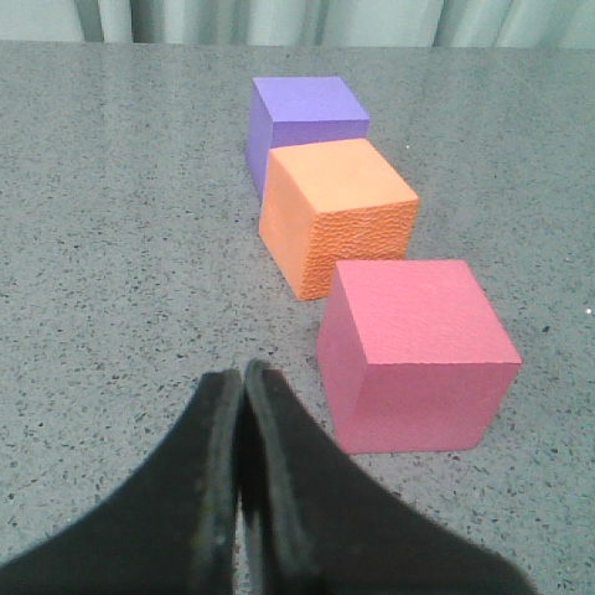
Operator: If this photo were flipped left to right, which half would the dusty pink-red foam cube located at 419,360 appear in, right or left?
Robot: left
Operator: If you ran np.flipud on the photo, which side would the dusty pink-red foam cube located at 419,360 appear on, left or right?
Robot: right
